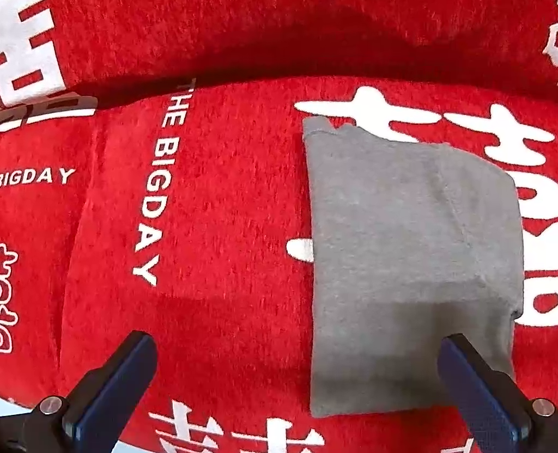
Input: What distance is the spot at pixel (109, 49) from the camera at?
Output: 37.3cm.
Input: Tell me how far into the scene the spot at pixel (255, 371) sits, measured from the camera.
Output: 32.0cm.
Input: How far is the spot at pixel (499, 335) from me, looking through this camera?
Output: 25.2cm.
Input: I want to know how far the spot at pixel (521, 170) is from the camera.
Output: 35.3cm.
Input: depth of the spot at pixel (281, 134)
Output: 40.3cm.
